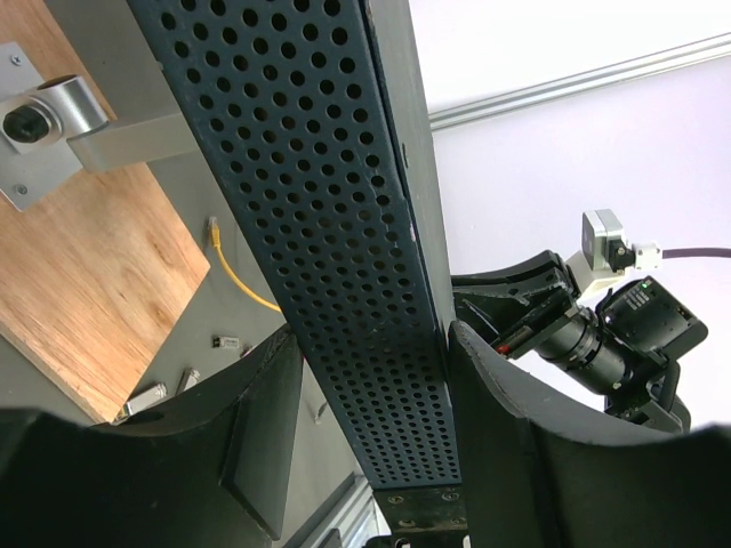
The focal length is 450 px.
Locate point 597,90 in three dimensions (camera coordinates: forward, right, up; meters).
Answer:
(0.906, 0.465, 0.377)

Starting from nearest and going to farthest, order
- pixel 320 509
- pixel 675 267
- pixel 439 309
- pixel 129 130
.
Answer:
pixel 320 509
pixel 439 309
pixel 129 130
pixel 675 267

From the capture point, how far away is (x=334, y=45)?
8.2 cm

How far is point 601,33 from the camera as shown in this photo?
2.799 ft

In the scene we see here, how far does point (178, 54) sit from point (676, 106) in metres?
1.062

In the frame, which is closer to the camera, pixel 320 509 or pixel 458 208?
pixel 320 509

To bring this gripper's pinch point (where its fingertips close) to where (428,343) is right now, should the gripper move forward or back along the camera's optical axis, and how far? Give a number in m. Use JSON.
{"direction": "back", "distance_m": 0.019}

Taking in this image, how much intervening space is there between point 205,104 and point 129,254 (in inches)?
15.14

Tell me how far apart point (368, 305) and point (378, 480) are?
0.098m

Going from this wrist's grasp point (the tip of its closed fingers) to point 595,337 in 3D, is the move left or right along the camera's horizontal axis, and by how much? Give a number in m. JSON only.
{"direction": "right", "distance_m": 0.203}

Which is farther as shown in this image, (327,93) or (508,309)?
(508,309)

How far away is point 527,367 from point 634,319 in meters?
0.502

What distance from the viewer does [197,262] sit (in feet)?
1.703

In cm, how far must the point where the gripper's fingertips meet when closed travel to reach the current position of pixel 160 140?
25.7

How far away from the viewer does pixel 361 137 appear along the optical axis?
0.310 ft

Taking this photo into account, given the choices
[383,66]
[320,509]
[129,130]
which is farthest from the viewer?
[129,130]

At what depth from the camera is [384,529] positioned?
97.4 centimetres

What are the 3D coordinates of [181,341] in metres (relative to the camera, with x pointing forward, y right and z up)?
(0.484, -0.207, -0.073)

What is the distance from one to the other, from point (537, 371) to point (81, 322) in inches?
30.48

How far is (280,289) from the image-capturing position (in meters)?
0.121

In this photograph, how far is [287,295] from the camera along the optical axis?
0.123m

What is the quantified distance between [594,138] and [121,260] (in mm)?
888

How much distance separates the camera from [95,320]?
0.373 meters

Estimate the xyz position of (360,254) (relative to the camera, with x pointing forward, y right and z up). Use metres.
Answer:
(0.112, -0.003, 0.005)

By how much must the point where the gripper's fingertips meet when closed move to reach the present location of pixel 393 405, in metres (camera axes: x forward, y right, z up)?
(0.005, 0.007, -0.026)

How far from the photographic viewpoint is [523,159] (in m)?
0.928
